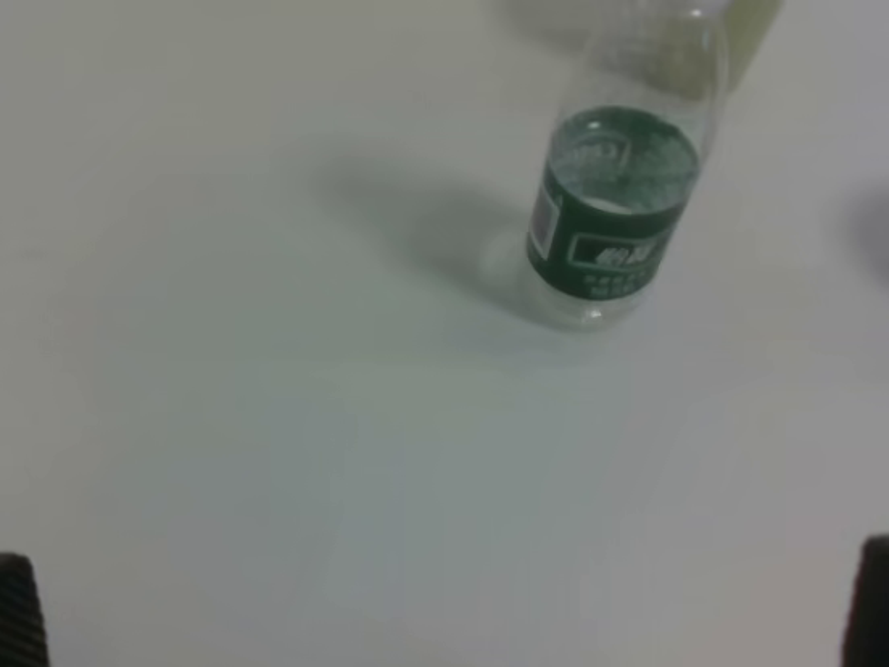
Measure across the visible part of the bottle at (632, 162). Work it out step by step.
Real size ≈ 5.1 cm
Opposite edges: (555, 131), (692, 187)
Size in pixels = sqrt((692 - 555)^2 + (187 - 131)^2) = 148 px
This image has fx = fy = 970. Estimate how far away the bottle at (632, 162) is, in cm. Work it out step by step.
Distance from the camera = focal length * real size / size in pixels = 970 * 5.1 / 148 = 33.4 cm
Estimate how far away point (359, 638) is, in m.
0.316
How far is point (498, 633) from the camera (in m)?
0.321
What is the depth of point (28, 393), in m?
0.365
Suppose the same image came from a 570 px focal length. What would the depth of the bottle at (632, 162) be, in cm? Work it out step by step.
Distance from the camera = focal length * real size / size in pixels = 570 * 5.1 / 148 = 19.6 cm
